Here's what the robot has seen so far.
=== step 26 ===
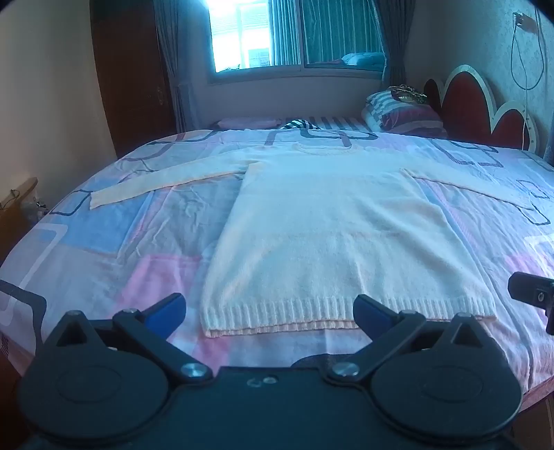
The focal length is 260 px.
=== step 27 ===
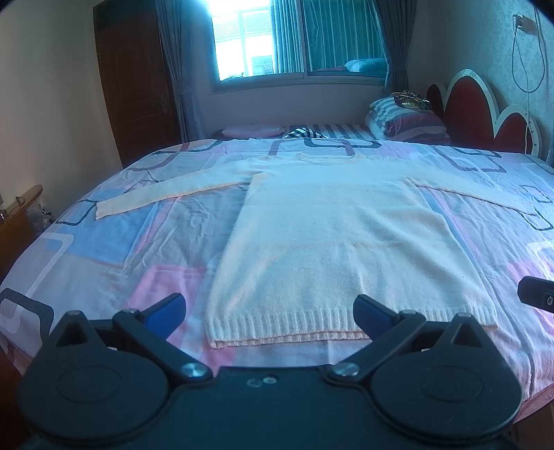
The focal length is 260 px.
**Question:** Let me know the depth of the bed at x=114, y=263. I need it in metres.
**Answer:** approximately 0.36m

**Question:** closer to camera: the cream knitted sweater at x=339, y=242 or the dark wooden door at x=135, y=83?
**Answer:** the cream knitted sweater

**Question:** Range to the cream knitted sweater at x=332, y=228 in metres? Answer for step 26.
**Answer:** approximately 0.36m

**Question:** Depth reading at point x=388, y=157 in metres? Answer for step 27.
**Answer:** approximately 0.64m

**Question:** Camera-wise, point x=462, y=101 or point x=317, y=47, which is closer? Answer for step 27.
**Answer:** point x=462, y=101

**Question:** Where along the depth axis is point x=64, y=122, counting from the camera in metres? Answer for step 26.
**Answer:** approximately 1.67m

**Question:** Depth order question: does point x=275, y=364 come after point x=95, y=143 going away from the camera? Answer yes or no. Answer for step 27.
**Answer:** no

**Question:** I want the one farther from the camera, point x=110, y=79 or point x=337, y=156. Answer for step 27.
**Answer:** point x=110, y=79

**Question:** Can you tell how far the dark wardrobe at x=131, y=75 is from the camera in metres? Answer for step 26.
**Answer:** approximately 1.89m

